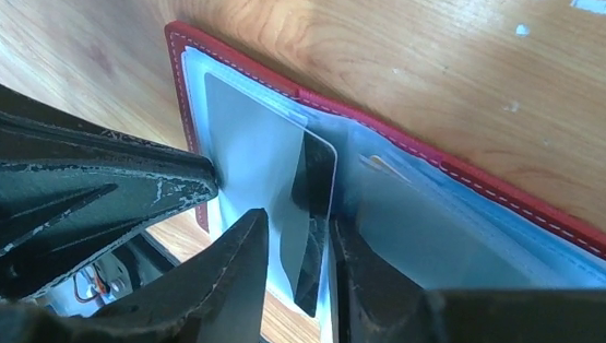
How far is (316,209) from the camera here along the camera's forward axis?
0.486ft

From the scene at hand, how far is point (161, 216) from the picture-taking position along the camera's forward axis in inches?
6.84

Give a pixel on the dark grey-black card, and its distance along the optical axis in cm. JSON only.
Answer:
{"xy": [311, 216], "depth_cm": 15.2}

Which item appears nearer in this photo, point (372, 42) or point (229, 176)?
point (372, 42)

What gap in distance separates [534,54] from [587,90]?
12 millimetres

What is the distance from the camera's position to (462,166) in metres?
0.11

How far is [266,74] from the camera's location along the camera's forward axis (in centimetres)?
13.8

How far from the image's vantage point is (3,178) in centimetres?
14.2

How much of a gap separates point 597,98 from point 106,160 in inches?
5.31

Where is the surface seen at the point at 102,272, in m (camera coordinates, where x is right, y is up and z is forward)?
(-0.160, -0.080, 0.377)

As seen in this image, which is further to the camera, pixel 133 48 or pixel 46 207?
pixel 133 48

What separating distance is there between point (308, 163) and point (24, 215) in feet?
0.31

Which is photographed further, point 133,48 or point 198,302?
point 133,48

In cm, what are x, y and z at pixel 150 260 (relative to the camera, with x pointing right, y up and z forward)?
(-10.1, -5.9, 31.4)

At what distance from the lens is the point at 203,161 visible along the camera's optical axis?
0.18 m

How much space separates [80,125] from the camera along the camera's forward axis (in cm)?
15.5

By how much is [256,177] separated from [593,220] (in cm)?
10.2

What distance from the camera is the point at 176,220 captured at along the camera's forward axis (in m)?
0.25
